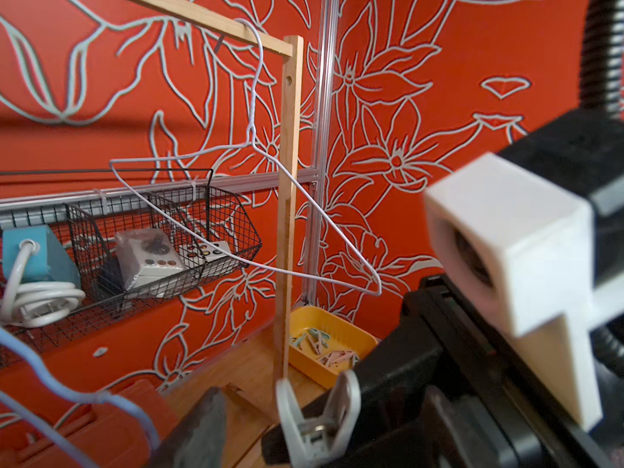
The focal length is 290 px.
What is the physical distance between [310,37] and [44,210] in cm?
65.8

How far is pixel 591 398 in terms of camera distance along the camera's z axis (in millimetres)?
82

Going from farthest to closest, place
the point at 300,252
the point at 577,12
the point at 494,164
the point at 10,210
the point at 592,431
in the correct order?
the point at 300,252, the point at 577,12, the point at 10,210, the point at 592,431, the point at 494,164

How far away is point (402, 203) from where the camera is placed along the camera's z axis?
764mm

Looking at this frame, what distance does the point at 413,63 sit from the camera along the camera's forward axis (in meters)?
0.680

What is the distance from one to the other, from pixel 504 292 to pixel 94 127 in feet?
1.792

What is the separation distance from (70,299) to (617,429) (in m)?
0.406

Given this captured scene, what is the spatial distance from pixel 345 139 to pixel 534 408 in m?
0.794

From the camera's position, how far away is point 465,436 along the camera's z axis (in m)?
0.067

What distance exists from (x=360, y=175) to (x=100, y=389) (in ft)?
2.358

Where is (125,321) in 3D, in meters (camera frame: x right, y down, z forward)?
(-0.340, 0.150, 0.556)

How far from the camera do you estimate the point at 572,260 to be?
5.8 cm

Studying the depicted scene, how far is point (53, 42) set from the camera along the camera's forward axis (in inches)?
15.20

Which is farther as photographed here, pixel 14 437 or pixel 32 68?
pixel 14 437

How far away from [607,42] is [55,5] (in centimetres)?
54.4

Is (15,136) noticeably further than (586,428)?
Yes

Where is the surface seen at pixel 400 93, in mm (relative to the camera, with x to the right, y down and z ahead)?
(218, -322, 713)

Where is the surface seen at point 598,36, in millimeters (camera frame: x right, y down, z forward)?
(85, -55, 83)

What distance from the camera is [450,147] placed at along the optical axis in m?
0.667

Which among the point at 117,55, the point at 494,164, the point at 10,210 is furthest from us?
the point at 117,55

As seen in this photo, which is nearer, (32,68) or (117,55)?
(32,68)

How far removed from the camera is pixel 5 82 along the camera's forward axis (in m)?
0.364

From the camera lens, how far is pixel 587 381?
0.078m
